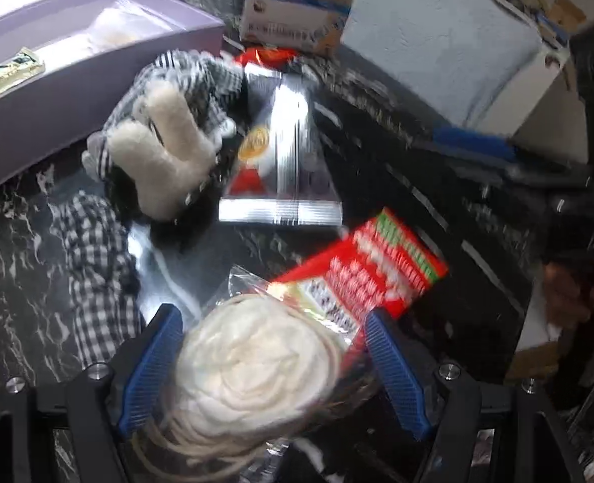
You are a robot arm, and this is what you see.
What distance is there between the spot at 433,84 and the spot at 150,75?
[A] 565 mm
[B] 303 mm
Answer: [A] 565 mm
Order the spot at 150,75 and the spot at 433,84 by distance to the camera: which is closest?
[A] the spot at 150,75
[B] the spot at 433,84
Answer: [A] the spot at 150,75
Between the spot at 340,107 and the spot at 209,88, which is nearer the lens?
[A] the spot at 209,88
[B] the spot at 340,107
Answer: [A] the spot at 209,88
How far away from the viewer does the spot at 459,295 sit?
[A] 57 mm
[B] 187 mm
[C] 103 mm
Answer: [B] 187 mm
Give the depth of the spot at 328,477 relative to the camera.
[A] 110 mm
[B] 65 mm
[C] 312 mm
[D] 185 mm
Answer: [A] 110 mm
